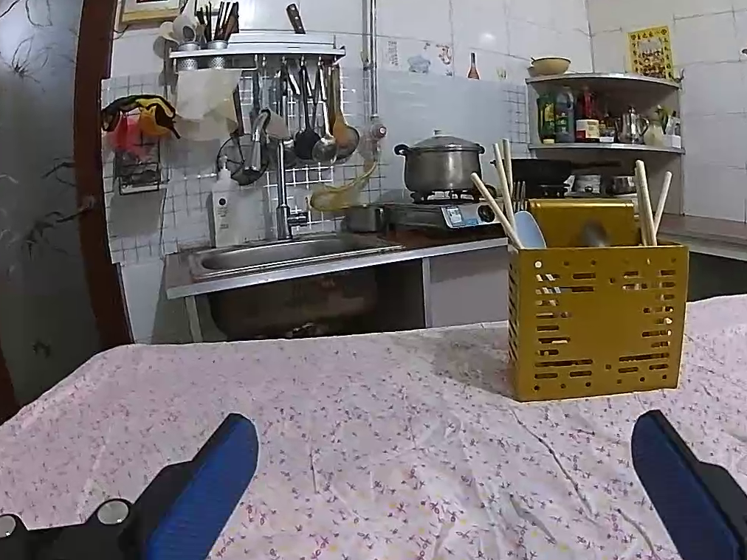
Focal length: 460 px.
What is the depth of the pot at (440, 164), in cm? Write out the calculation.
Physical size ≈ 23.0 cm
Opposite edges: (405, 164), (480, 159)
Size in the image = √((480 − 405)² + (164 − 159)²) = 75 px
Distance = focal length × physical size / size in the image = 460 × 23.0 / 75 = 141.1 cm
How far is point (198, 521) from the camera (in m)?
0.075
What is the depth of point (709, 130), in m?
1.729
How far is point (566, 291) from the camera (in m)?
0.353
